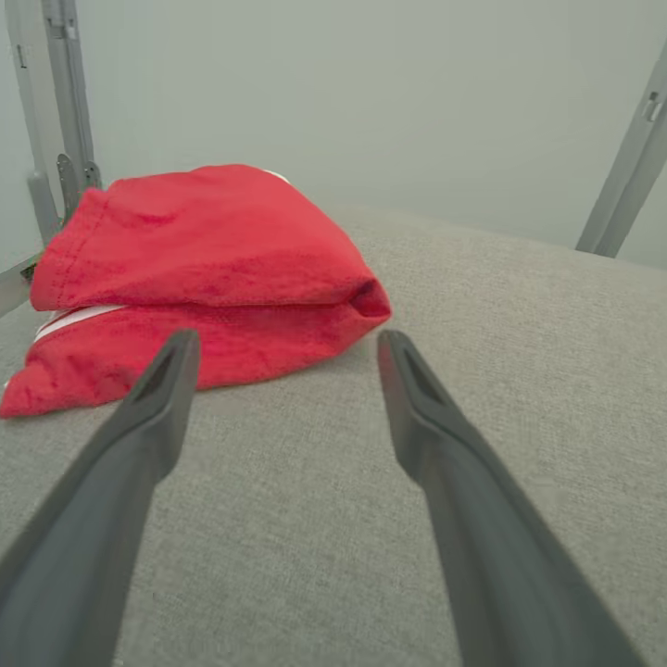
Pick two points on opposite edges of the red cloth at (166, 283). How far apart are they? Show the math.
Physical size ~ 18.7 cm
Edge pixels: (32, 303), (359, 255)
Size in pixels = sqrt((359 - 32)**2 + (303 - 255)**2) = 331 px
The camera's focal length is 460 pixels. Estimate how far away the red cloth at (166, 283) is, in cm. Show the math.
Distance = focal length * physical size / size in pixels = 460 * 18.7 / 331 = 26.0 cm
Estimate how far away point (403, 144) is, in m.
0.763
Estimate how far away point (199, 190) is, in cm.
31.9
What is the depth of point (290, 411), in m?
0.246
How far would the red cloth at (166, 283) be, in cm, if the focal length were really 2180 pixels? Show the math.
Distance = focal length * physical size / size in pixels = 2180 * 18.7 / 331 = 123.2 cm
